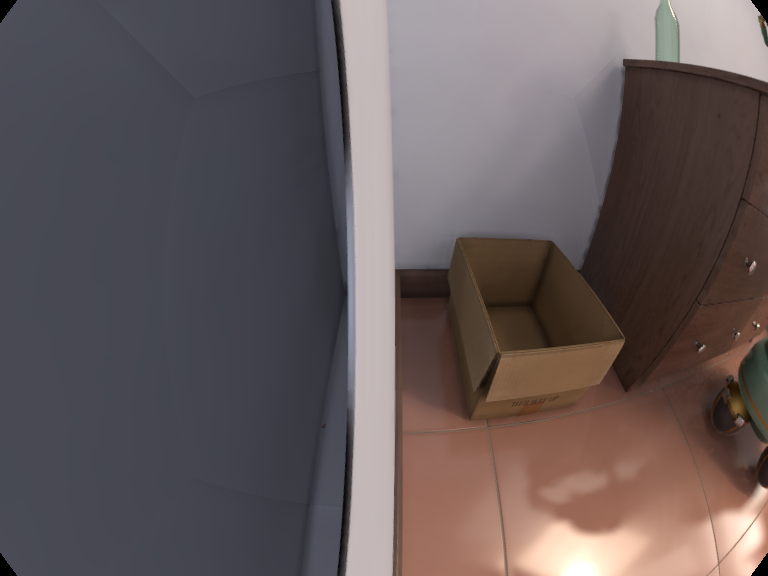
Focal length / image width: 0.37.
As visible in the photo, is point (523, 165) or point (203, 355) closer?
point (203, 355)

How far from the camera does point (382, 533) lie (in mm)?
46

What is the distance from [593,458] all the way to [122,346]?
2.536 ft

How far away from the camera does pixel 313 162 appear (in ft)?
1.710

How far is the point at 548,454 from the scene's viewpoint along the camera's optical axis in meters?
0.454

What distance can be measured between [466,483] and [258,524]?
1.260 feet

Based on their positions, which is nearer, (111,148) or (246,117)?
(111,148)

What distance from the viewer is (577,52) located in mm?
400

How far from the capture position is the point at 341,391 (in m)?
0.622

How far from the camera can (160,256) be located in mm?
153

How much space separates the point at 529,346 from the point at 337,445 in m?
0.551

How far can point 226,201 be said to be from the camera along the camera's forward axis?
23.6 cm

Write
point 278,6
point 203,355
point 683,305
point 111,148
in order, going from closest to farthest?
1. point 111,148
2. point 203,355
3. point 278,6
4. point 683,305

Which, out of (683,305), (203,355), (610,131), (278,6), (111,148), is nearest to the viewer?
(111,148)

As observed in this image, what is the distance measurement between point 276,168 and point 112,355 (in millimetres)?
318

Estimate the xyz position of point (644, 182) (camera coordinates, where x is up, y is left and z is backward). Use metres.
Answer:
(0.262, -0.646, -0.448)

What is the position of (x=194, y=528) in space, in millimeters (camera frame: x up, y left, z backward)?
(-197, 155, -131)

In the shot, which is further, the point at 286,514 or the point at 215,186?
the point at 286,514

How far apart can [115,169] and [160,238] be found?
62 millimetres

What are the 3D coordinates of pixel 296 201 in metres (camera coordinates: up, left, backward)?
(0.144, 0.146, -0.438)

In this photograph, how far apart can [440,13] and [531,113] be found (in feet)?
1.059

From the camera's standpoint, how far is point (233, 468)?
214 millimetres

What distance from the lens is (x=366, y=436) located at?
2.5cm
